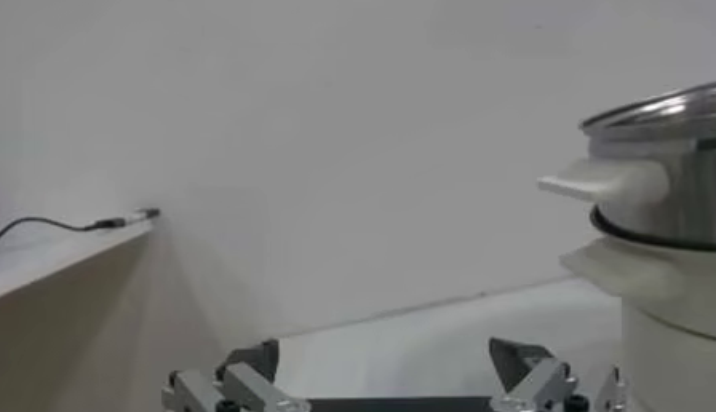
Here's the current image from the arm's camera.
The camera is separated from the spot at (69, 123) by 71.1 cm.
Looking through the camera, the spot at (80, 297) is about 75.2 cm away.
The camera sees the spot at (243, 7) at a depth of 66.8 cm.
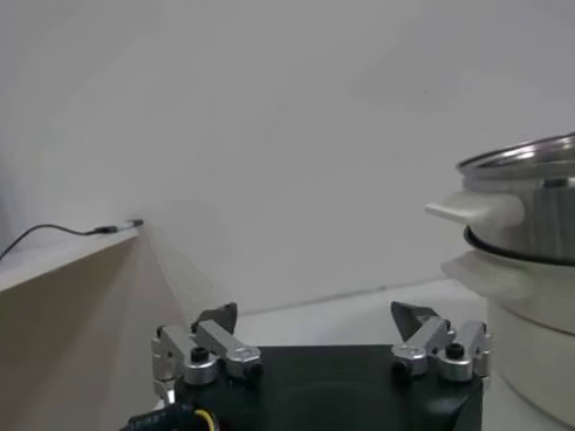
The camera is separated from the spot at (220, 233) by 70.4 cm.
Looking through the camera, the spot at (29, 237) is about 73.2 cm away.
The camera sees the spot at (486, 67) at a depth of 61.8 cm.
